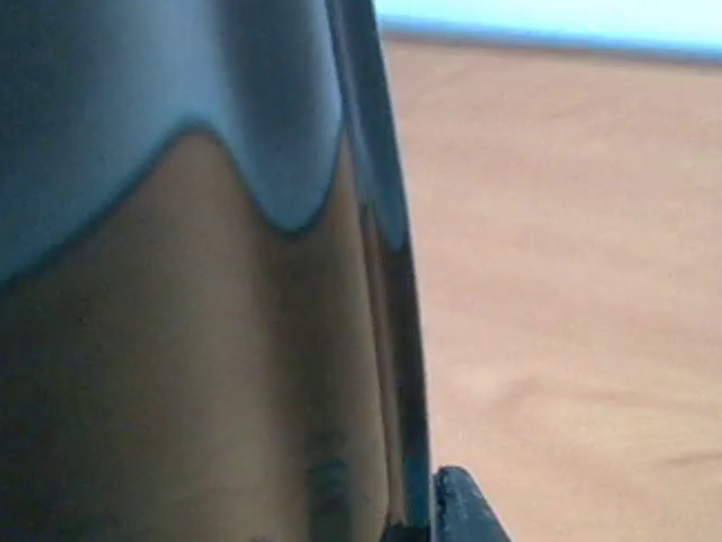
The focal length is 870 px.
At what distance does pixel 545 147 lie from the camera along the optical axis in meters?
0.500

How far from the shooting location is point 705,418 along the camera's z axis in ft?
1.291

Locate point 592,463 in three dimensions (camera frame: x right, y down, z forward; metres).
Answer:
(0.109, 0.090, 0.419)

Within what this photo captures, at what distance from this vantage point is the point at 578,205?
18.59 inches

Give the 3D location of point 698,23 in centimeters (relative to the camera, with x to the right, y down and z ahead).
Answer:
(17.1, -12.5, 43.4)

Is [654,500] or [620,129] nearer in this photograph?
[654,500]

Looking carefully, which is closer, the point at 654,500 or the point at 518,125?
the point at 654,500

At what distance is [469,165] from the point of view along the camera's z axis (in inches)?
20.92

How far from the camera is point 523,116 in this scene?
51.9cm

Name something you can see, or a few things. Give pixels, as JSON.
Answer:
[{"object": "glossy underside", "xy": [7, 232]}]

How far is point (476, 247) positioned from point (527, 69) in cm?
11.8

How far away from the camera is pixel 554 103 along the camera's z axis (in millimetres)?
508

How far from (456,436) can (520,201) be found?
0.137m

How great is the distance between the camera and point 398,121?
58.3 centimetres

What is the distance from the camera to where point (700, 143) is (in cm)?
44.0

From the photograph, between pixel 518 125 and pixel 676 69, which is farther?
pixel 518 125

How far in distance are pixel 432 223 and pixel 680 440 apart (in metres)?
0.198

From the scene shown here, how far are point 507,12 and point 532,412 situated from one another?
237 millimetres
